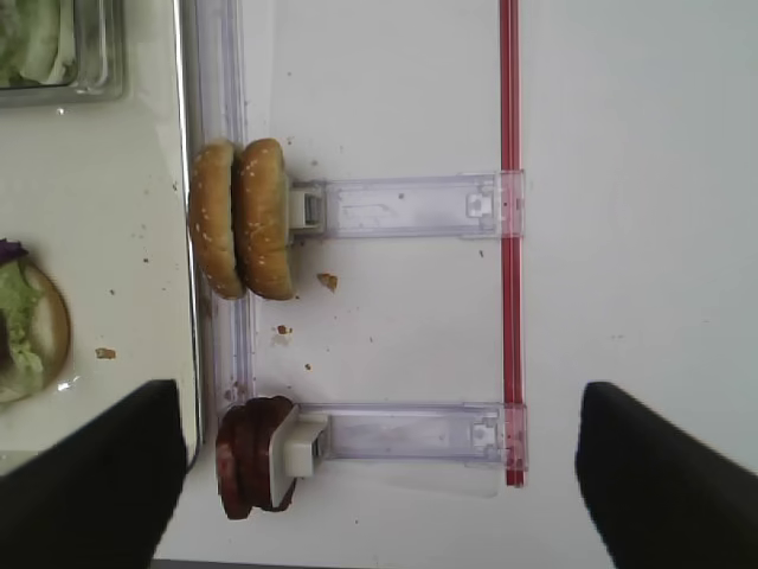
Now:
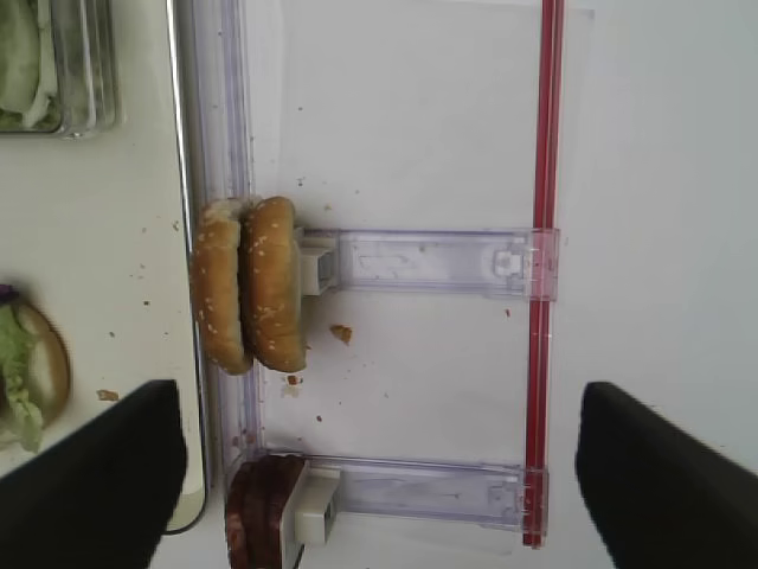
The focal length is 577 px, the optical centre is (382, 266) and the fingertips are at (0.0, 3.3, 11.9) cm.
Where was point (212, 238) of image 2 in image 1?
[208, 156]
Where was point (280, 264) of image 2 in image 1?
[269, 183]
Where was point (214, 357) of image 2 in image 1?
[208, 272]
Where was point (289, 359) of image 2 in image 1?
[278, 275]
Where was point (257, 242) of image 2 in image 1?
[248, 166]
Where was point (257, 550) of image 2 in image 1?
[247, 479]
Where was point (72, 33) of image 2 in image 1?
[90, 8]
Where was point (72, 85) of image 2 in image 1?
[87, 56]
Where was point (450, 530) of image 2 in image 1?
[435, 473]
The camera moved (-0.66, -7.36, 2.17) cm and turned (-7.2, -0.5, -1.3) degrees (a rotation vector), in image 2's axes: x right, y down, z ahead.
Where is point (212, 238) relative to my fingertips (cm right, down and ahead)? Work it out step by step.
Match in image 1: (208, 156)
Lens distortion: small
With the camera's turn undone = (208, 156) rotated by (7.2, 0.5, 1.3) degrees = (211, 75)
Disparity in y = 75 − 238 = -163 px
Pixels from centre = 75 − 266 = -191 px
Depth = (focal length × move down − pixels from centre × move ahead) / disparity = (577 × (-7.36) − (-191) × 2.17) / (-163) = (-4246.72 − (-414.47)) / (-163) = -3832.25 / (-163) = 23.5 cm
Right of the camera = (x − centre x) × depth / focal length = (212 − 382) × 23.5 / 577 = -6.9 cm
Down from the camera = (y − centre y) × depth / focal length = (238 − 266) × 23.5 / 577 = -1.1 cm
Offset = (right, down, depth) − fingertips = (-6.9, -1.1, 23.5) − (0.0, 3.3, 11.9) = (-6.9, -4.4, 11.6) cm
If I closed now, would that point be between the fingertips? no
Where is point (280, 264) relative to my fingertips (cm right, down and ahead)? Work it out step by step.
Match in image 1: (269, 183)
Lens distortion: small
With the camera's turn undone = (269, 183) rotated by (7.2, 0.5, 1.3) degrees = (274, 105)
Disparity in y = 105 − 264 = -159 px
Pixels from centre = 105 − 266 = -161 px
Depth = (focal length × move down − pixels from centre × move ahead) / disparity = (577 × (-7.36) − (-161) × 2.17) / (-159) = (-4246.72 − (-349.37)) / (-159) = -3897.35 / (-159) = 24.5 cm
Right of the camera = (x − centre x) × depth / focal length = (280 − 382) × 24.5 / 577 = -4.3 cm
Down from the camera = (y − centre y) × depth / focal length = (264 − 266) × 24.5 / 577 = -0.1 cm
Offset = (right, down, depth) − fingertips = (-4.3, -0.1, 24.5) − (0.0, 3.3, 11.9) = (-4.3, -3.4, 12.6) cm
If I closed now, would that point be between the fingertips? no
